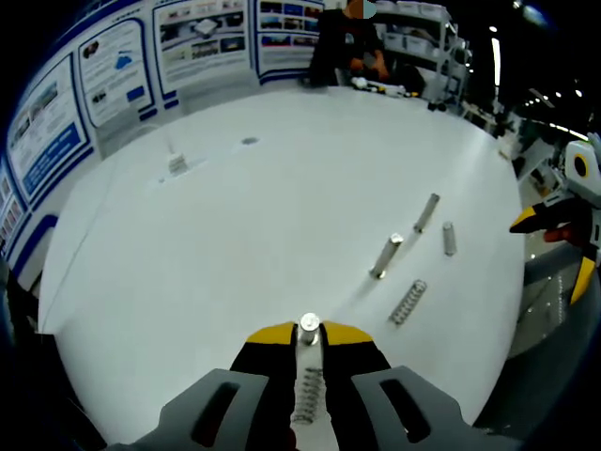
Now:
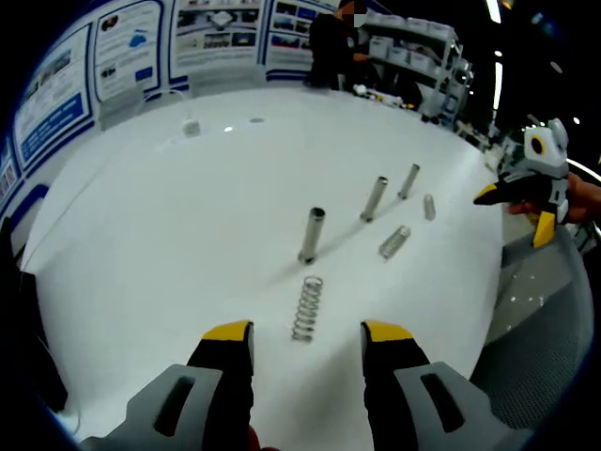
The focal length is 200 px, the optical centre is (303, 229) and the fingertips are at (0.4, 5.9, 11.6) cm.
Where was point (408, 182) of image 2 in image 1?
[425, 215]
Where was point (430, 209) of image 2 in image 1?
[450, 240]
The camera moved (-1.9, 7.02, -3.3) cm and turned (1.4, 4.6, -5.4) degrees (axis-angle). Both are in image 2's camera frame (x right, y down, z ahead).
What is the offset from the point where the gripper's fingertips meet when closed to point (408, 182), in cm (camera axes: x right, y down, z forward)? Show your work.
Same point in image 1: (425, 215)
Lens distortion: too large to triangulate
Estimated depth ≈ 26.1 cm
Right of the camera ≈ 15.4 cm
Down from the camera ≈ -7.0 cm
From the fingertips = (right, down, depth) − fingertips = (15.4, -7.0, 26.1) − (0.4, 5.9, 11.6) = (15.0, -12.9, 14.5) cm
Between the fingers? no
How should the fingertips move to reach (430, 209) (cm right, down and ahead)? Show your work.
Same point in image 1: (450, 240)
Lens distortion: too large to triangulate
Estimated depth ≈ 25.8 cm
Right of the camera ≈ 19.2 cm
Down from the camera ≈ -3.2 cm
From the fingertips = (right, down, depth) − fingertips = (19.2, -3.2, 25.8) − (0.4, 5.9, 11.6) = (18.8, -9.1, 14.2) cm
Between the fingers? no
